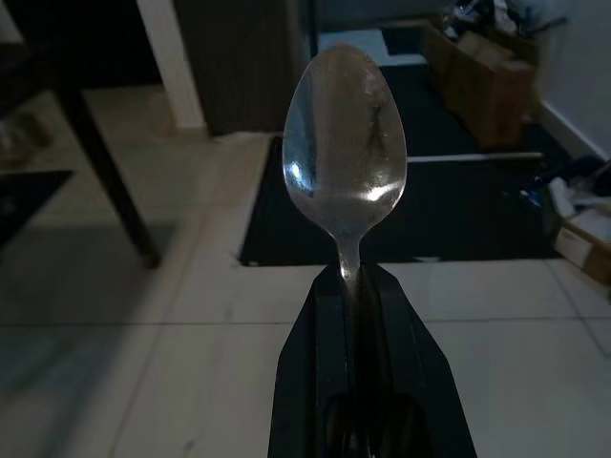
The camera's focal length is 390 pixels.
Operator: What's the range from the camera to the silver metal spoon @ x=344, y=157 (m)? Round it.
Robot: 0.12
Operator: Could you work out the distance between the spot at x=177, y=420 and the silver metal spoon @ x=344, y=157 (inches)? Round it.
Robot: 37
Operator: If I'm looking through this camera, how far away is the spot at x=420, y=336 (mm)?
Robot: 78
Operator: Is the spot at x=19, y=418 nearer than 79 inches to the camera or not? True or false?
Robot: true
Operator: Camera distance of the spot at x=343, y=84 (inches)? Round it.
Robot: 5
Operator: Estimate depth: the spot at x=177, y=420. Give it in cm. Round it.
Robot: 87
